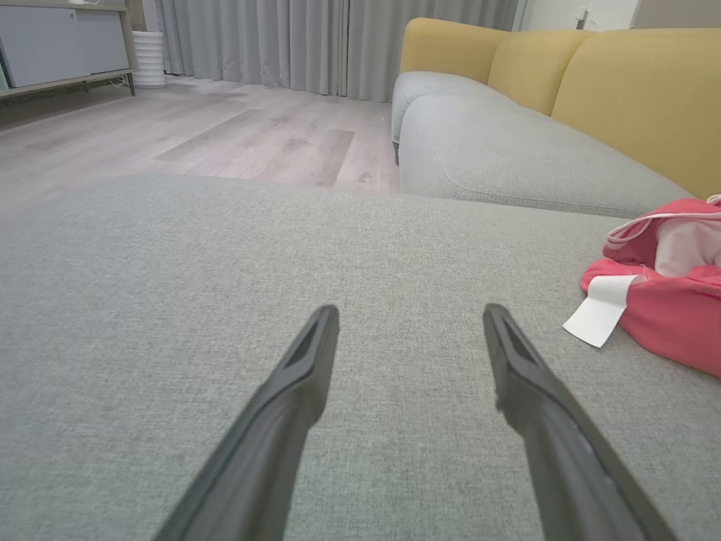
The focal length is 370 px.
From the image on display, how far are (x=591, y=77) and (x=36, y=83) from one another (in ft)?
7.836

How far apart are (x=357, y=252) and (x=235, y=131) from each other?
202.2cm

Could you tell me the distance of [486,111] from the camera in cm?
107.4

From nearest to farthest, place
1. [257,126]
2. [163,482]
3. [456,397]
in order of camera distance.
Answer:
[163,482], [456,397], [257,126]

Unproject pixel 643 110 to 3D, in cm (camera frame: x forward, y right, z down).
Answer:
(91.4, 76.9, -44.3)

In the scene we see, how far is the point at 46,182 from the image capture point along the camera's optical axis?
1.314 metres

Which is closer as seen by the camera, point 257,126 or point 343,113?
point 257,126

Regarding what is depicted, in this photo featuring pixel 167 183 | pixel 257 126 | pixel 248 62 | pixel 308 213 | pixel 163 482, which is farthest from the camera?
pixel 248 62

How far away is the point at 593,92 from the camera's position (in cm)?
117.3

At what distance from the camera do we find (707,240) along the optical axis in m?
0.209

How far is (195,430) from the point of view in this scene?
0.531 ft

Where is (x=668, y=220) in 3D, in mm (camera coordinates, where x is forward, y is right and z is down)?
(225, 209, -35)

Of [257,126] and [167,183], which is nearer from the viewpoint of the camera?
[167,183]

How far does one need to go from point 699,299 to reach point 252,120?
7.938 ft

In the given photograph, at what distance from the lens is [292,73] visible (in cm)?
342.2

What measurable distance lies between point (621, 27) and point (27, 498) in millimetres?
2252

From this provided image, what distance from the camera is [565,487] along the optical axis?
0.056m

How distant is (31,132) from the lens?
1.759 metres

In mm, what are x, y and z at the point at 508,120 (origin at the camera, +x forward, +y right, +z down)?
(973, 404, -410)

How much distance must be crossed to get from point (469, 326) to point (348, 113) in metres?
2.819

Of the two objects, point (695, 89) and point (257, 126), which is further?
point (257, 126)

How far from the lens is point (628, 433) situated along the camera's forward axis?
0.158 metres

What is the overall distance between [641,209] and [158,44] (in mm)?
3202
